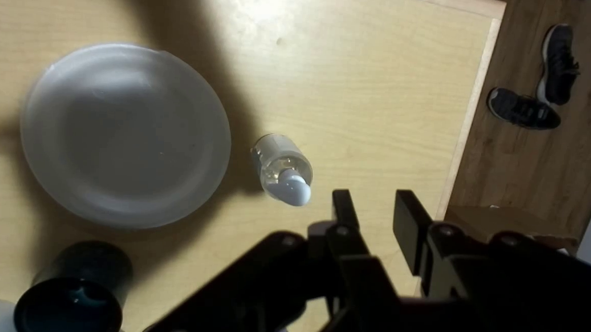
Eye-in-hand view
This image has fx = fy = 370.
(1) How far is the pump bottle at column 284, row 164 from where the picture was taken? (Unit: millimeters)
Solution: Close to 393 millimeters.
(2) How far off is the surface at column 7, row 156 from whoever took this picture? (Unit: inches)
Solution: Depth: 16.7 inches.
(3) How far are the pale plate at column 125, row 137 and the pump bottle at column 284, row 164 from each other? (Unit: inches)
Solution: The distance is about 7.7 inches.
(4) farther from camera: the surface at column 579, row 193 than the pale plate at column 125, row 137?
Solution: yes
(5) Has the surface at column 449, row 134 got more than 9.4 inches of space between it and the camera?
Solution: yes
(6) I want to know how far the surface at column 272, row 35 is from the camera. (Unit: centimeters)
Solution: It's roughly 45.0 centimeters from the lens.
